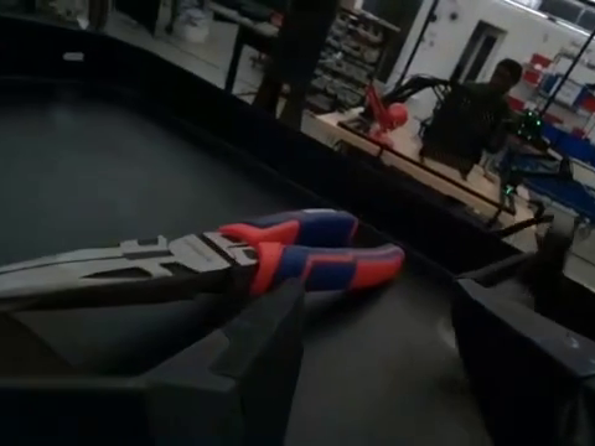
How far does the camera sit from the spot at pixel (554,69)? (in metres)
In this image, the depth of the spot at pixel (554,69) is roughly 3.914 m.
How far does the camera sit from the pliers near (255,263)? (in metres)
In this image, the depth of the pliers near (255,263) is roughly 0.149 m.
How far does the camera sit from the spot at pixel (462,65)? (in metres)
In this image, the depth of the spot at pixel (462,65) is roughly 4.289 m.
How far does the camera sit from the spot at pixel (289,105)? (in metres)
In this image, the depth of the spot at pixel (289,105) is roughly 1.309 m.
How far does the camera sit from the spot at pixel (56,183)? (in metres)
In this image, the depth of the spot at pixel (56,183) is roughly 0.207 m.
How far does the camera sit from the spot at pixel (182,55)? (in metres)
In this image, the depth of the spot at pixel (182,55) is roughly 4.406 m.
